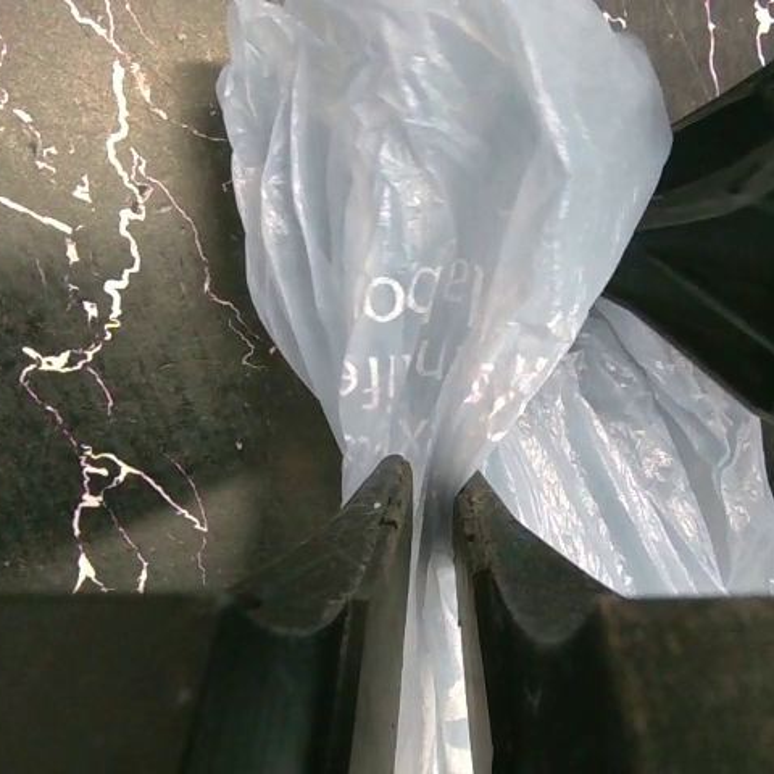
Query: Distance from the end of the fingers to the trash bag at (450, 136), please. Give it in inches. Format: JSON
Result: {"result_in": 2.8}
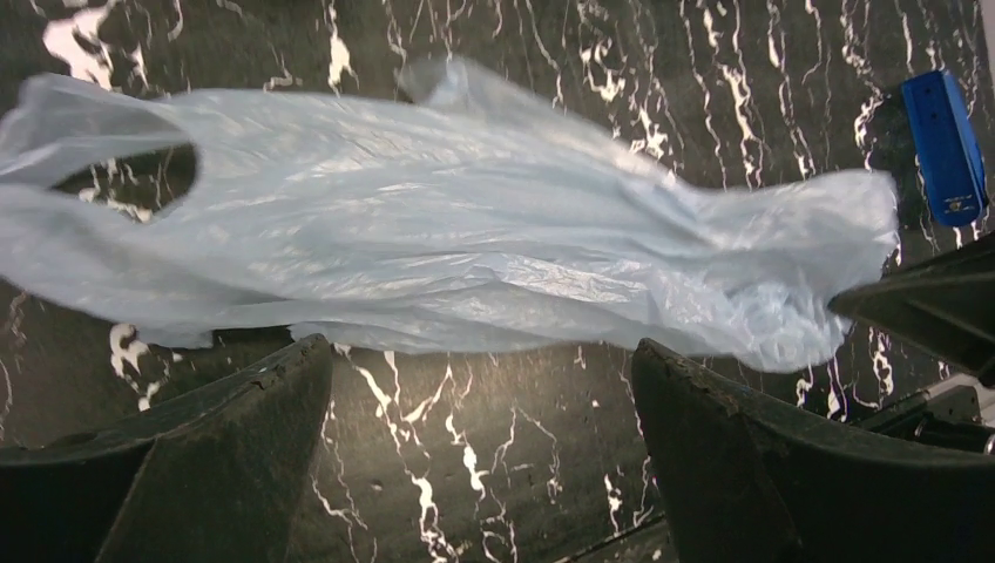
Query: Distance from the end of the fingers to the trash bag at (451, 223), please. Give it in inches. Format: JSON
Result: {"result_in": 4.9}
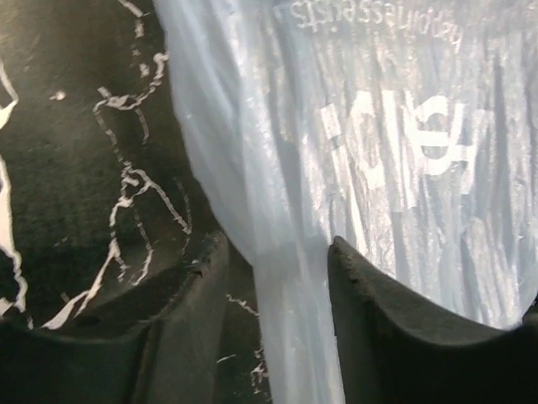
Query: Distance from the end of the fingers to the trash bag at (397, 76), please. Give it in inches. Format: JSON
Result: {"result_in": 4.6}
